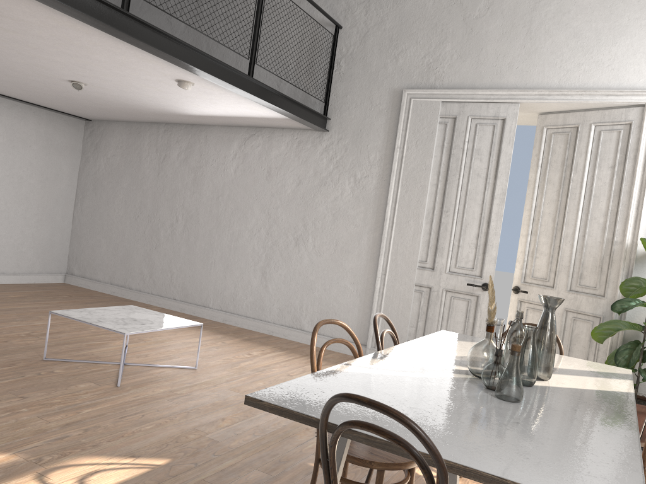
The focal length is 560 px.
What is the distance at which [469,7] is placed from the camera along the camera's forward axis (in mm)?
5707

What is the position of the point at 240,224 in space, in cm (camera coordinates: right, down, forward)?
(-103, -28, 695)

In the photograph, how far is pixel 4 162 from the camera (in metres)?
7.39

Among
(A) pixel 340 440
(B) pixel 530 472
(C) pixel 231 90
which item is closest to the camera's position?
(B) pixel 530 472

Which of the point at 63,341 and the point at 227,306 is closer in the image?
the point at 63,341

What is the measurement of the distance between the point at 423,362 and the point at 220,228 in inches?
193

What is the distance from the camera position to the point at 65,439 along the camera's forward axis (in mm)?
3042

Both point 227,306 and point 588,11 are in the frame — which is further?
point 227,306

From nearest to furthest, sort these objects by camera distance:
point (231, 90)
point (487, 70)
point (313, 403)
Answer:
point (313, 403) → point (231, 90) → point (487, 70)

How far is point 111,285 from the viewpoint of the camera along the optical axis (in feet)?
26.1

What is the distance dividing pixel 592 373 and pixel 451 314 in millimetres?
2817

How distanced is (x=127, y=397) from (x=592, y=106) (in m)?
4.74

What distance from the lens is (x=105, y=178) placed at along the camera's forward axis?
811cm

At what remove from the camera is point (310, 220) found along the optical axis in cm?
648

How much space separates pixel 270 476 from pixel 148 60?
3.27 meters

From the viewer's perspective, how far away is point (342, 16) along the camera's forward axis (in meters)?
6.39

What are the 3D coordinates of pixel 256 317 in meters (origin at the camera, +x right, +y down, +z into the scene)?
(-0.81, 0.86, 6.78)

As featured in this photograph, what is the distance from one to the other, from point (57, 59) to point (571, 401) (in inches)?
186

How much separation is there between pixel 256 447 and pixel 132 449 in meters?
0.70

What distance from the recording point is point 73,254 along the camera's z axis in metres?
8.37

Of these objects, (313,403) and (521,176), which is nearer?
(313,403)

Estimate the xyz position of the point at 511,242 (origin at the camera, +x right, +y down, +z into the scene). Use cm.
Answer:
(1525, -36, 4515)

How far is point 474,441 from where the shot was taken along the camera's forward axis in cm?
161
